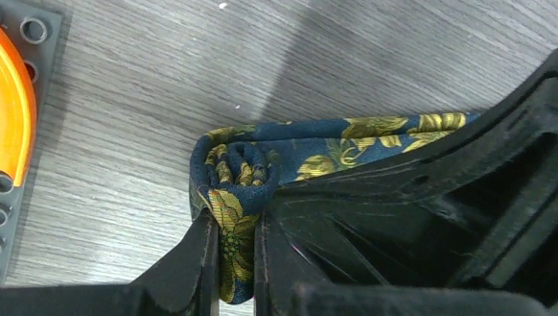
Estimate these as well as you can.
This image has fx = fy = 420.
A string stretched from the surface at column 300, row 27 to the surface at column 187, row 245 would measure thirteen centimetres.
In the depth comparison of the surface at column 376, row 257 and the surface at column 300, row 27, the closer one is the surface at column 376, row 257.
Relative to the camera, the surface at column 187, row 245 sits at a depth of ten centimetres.
